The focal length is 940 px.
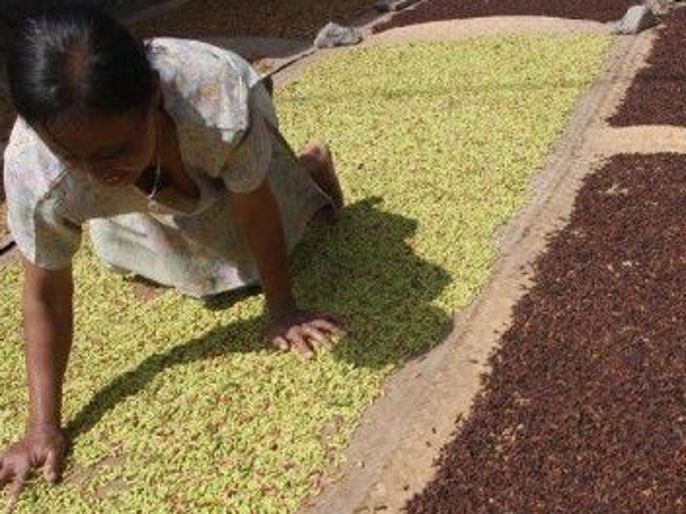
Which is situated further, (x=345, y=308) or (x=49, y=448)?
(x=345, y=308)

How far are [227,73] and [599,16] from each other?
17.8 ft

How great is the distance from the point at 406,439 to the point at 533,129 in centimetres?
277

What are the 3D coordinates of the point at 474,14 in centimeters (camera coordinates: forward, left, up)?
(794, -111, 206)

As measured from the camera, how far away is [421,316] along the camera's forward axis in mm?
3610

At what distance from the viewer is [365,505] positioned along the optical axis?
2761 mm

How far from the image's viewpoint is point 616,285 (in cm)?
368

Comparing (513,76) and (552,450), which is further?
(513,76)

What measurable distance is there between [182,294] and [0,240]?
1301 mm

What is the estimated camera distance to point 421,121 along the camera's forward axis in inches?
221

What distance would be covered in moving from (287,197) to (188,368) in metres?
0.81

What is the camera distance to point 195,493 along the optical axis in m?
2.87

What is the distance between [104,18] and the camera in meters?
2.36

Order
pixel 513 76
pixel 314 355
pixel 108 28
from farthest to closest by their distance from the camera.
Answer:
pixel 513 76, pixel 314 355, pixel 108 28

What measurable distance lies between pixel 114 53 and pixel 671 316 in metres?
2.24

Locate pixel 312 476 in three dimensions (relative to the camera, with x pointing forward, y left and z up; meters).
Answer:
(2.89, 0.09, -0.67)

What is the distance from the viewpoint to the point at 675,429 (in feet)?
9.49

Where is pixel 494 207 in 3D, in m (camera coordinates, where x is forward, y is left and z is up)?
(4.41, -0.71, 0.23)

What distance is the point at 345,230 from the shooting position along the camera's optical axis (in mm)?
4328

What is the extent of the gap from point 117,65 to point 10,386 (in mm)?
1723

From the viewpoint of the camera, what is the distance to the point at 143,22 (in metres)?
9.07

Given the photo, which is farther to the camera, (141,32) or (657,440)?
(141,32)

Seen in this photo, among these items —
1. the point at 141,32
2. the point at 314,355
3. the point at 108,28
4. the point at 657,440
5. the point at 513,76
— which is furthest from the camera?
the point at 141,32
